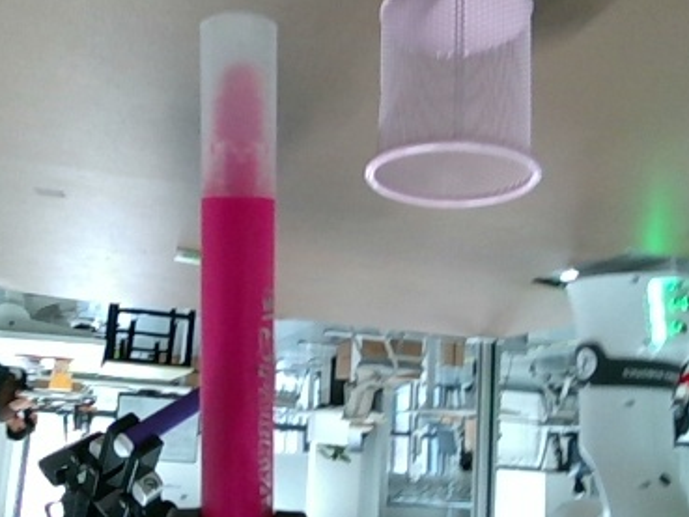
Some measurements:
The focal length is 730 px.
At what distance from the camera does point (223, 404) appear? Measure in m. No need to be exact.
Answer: 0.14 metres.
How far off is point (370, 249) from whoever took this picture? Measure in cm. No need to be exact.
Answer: It's 91 centimetres away.
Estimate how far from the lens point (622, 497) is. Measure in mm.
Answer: It's 846 millimetres away.
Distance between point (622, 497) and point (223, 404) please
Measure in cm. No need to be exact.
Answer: Looks like 83 centimetres.
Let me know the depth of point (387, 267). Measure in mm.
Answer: Looks like 998 millimetres.
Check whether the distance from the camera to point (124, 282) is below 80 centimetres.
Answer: No.
